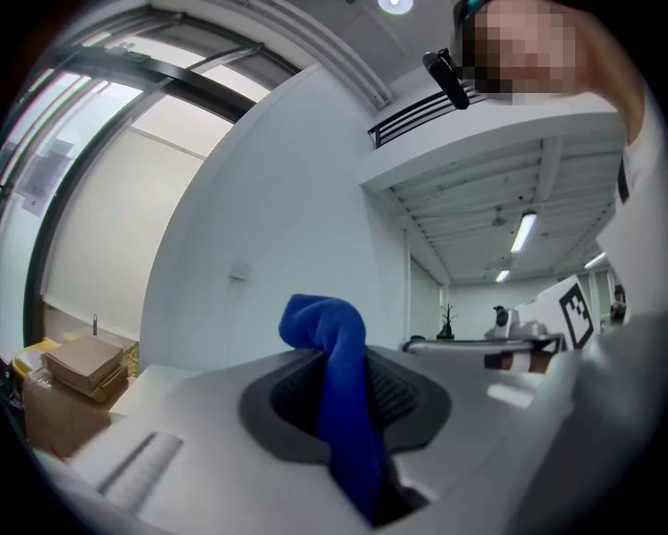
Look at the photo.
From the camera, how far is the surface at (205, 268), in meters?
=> 0.557 m
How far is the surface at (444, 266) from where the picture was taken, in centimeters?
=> 371.2 cm
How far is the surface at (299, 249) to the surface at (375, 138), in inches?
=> 86.9 in
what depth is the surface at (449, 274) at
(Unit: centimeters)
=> 430.2 cm
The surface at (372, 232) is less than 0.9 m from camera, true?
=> No
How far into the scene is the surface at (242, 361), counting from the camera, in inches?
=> 23.8 in
